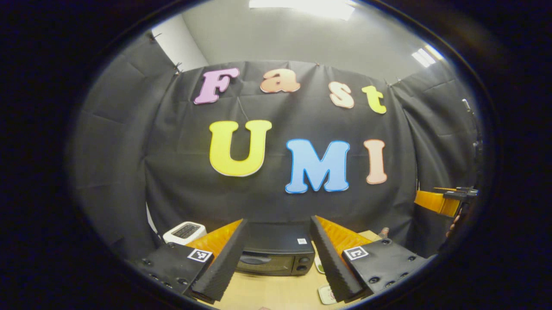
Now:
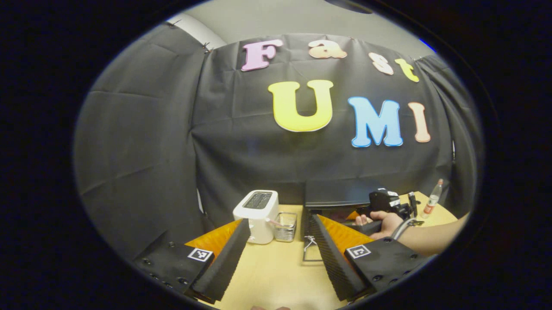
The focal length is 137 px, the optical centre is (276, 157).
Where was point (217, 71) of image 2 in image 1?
[175, 100]
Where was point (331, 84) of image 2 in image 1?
[269, 126]
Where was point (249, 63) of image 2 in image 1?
[202, 95]
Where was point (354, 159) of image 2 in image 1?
[287, 204]
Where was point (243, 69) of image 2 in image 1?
[195, 101]
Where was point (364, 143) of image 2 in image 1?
[300, 189]
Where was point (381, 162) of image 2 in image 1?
[319, 206]
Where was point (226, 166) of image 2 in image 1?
[170, 196]
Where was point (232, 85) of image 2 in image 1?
[182, 117]
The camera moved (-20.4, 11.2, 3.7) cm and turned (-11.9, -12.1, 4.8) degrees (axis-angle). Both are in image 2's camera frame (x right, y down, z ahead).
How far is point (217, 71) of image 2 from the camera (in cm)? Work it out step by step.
Same point in image 1: (175, 100)
Lens distortion: too large to triangulate
Estimated depth ~ 70.9 cm
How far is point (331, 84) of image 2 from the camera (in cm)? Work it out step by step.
Same point in image 1: (269, 126)
Lens distortion: too large to triangulate
Estimated depth ~ 61.7 cm
